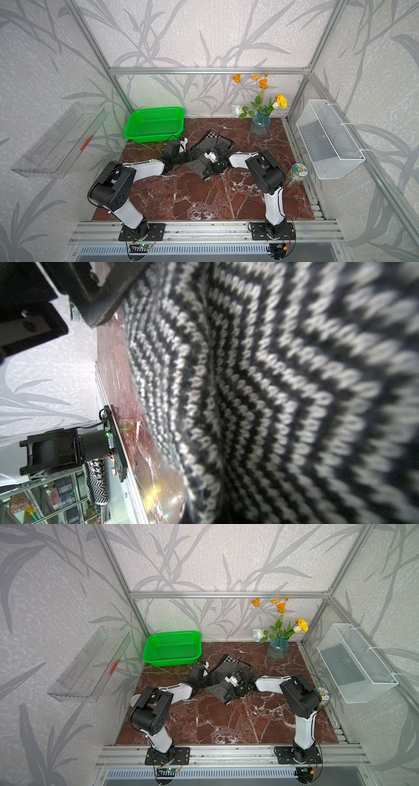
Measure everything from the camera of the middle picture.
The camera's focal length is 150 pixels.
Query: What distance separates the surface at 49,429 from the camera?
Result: 23.3 inches.
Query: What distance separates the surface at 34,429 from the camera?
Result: 22.1 inches.
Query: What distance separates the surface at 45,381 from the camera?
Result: 19.6 inches.
